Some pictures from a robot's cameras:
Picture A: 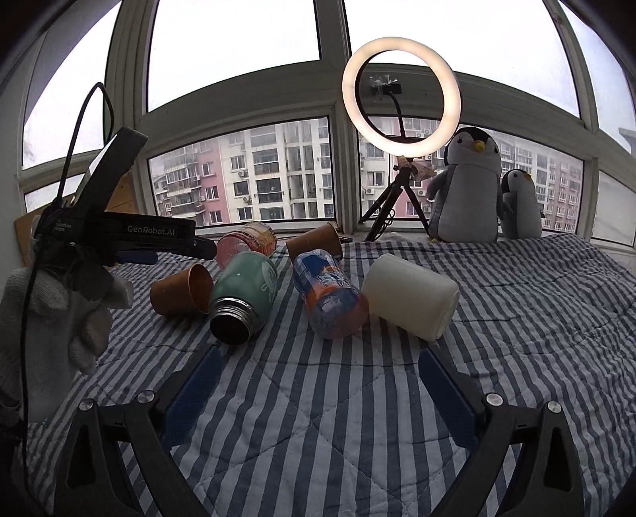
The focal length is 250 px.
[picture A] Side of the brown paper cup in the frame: left.
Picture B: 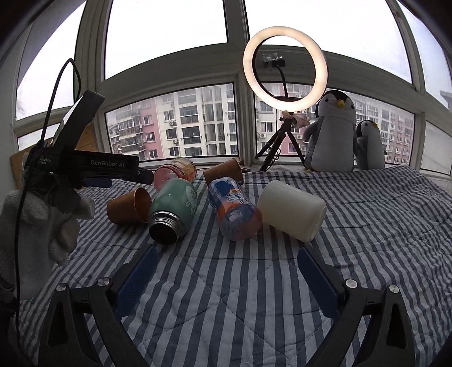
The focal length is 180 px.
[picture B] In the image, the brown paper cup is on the left.
